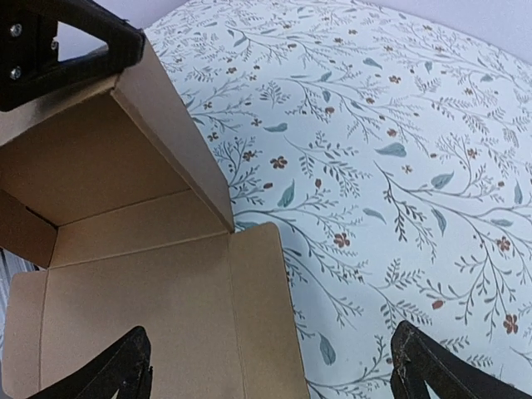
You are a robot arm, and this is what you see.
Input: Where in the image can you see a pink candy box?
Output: not in view
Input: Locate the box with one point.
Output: [150, 308]
